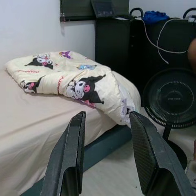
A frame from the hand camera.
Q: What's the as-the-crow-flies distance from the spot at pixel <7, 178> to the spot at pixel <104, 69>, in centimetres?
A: 69.4 centimetres
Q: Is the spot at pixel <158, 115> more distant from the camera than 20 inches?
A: yes
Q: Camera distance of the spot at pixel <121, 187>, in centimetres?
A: 93.5 centimetres
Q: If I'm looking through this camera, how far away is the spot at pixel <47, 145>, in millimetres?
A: 714 millimetres
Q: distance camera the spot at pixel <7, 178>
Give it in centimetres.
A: 63.4 centimetres
